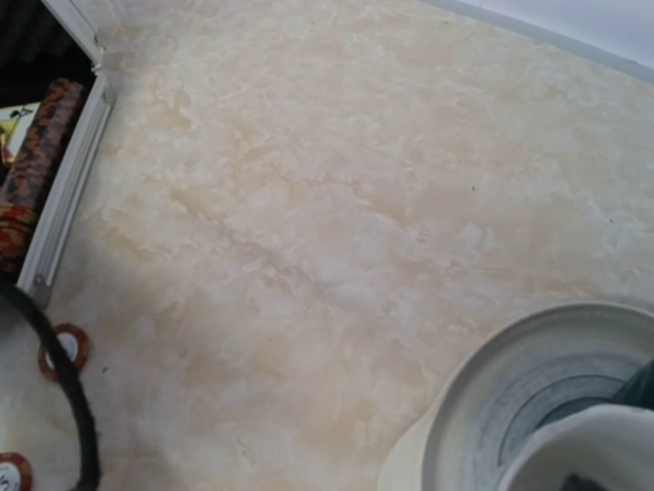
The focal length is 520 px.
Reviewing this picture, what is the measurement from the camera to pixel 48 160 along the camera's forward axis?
0.370m

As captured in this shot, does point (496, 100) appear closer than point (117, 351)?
No

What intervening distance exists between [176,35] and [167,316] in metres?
0.291

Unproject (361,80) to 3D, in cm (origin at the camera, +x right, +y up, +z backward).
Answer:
(3.2, 13.3, -40.7)

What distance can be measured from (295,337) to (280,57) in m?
0.250

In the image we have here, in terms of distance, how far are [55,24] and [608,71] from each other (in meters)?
0.442

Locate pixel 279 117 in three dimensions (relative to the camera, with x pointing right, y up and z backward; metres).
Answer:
(-0.033, 0.100, -0.400)

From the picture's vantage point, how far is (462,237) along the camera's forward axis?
1.073 feet

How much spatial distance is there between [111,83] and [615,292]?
0.445m

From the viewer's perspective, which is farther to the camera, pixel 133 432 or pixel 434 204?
pixel 434 204

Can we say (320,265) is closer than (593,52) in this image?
Yes

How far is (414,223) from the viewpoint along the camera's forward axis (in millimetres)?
337

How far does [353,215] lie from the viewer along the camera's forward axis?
34.7 centimetres

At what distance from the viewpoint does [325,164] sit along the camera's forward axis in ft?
1.216

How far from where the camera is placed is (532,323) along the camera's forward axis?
10.75 inches

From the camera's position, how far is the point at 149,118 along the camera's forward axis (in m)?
0.422

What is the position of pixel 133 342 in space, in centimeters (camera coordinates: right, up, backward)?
(-12.2, -6.2, -32.4)

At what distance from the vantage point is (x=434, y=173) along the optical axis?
1.159 feet

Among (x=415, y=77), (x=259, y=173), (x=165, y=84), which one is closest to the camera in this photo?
(x=259, y=173)

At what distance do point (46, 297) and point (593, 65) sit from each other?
457mm

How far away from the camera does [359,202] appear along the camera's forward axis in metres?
0.351

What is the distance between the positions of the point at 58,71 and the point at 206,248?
223 mm

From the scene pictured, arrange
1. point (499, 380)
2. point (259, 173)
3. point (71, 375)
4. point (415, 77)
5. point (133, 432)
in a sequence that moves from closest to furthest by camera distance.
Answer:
point (499, 380) < point (133, 432) < point (71, 375) < point (259, 173) < point (415, 77)
